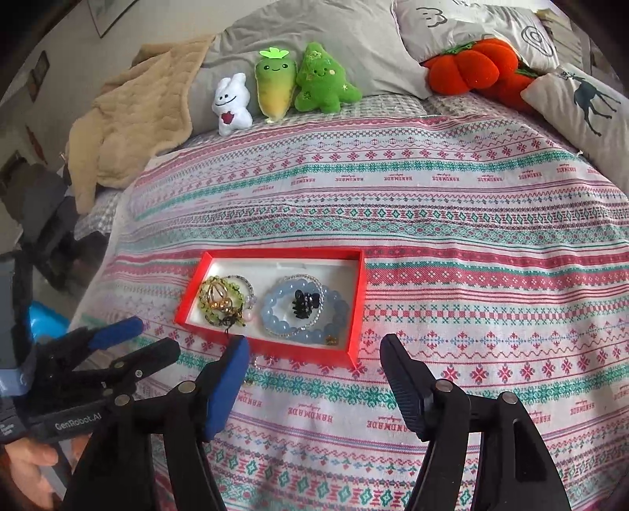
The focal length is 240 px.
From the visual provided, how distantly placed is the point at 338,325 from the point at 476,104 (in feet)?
2.205

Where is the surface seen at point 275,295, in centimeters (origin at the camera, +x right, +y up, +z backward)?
(-3.7, -1.8, -22.4)

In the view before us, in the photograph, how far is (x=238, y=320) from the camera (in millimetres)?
219

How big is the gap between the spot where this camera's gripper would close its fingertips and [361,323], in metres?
0.097

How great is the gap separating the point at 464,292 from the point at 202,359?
0.954 feet

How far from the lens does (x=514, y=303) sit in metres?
0.185

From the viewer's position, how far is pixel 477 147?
0.280m

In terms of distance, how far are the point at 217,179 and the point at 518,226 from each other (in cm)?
51.3

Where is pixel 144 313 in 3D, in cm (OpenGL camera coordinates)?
(-25.2, -5.4, -29.0)

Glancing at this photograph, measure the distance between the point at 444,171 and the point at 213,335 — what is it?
14.29 inches

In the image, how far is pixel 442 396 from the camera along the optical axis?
6.7 centimetres

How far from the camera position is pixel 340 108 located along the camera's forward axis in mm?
498

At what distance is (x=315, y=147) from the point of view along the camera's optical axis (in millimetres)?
368

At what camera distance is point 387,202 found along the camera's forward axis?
303 mm

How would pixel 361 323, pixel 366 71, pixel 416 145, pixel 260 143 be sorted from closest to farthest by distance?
pixel 361 323, pixel 416 145, pixel 260 143, pixel 366 71

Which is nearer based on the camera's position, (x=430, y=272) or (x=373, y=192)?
(x=430, y=272)

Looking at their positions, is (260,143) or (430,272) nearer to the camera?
(430,272)

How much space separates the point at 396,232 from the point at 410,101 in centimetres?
52.7

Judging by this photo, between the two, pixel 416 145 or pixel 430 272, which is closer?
pixel 430 272

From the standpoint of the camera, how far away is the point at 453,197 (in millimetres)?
278

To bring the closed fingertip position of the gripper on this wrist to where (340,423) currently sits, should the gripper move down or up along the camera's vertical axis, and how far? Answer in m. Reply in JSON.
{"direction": "down", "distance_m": 0.090}

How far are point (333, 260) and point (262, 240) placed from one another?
12.4 cm

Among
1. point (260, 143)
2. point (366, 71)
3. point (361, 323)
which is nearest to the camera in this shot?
point (361, 323)

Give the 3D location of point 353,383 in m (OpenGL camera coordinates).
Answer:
(0.034, -0.095, -0.199)

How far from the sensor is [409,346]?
202 mm

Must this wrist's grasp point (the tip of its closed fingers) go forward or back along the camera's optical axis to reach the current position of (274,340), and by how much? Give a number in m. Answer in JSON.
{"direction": "forward", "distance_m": 0.074}

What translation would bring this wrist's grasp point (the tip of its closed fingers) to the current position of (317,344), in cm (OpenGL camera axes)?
(0.0, -1.8, -6.0)
